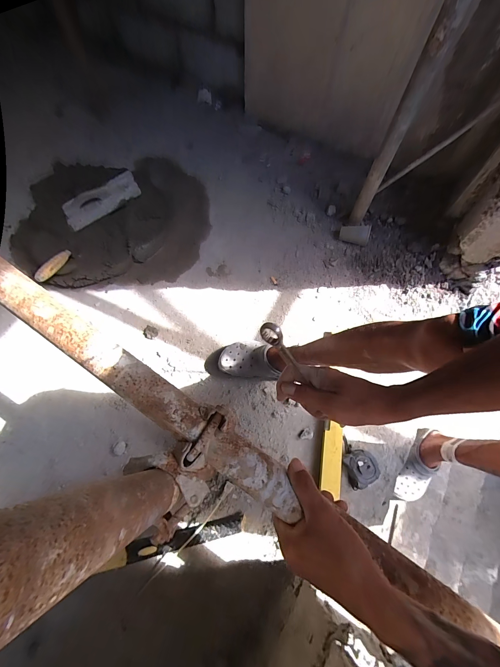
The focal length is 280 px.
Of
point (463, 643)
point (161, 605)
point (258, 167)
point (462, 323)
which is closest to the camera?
point (463, 643)

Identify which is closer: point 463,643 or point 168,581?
point 463,643

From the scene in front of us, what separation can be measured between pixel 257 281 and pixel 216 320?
20.0 centimetres

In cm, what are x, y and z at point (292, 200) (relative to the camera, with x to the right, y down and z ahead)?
(16.3, -51.4, 106.8)

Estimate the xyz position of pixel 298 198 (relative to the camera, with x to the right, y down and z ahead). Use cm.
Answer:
(19.0, -52.6, 108.1)

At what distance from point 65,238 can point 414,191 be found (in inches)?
49.94

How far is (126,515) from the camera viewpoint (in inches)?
7.27

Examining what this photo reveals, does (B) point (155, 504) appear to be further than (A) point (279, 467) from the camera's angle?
No

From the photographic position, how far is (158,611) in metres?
0.622

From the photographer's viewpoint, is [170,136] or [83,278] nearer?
[83,278]

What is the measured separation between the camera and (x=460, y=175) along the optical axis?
94.1cm

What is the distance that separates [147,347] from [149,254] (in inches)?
13.25

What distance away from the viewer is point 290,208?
1.059 meters

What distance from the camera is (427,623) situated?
0.786 feet

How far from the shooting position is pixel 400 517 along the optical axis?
90.0cm

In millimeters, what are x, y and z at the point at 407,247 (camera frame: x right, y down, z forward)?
(544, -295, 952)

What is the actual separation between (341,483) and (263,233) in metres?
0.844

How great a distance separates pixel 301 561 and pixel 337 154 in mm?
1296

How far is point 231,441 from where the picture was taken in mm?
321

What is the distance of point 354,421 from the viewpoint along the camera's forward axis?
0.316 metres

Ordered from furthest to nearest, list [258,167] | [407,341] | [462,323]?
[258,167] → [407,341] → [462,323]

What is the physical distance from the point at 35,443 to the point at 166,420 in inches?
26.61

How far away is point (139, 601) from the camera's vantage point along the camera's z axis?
626 millimetres
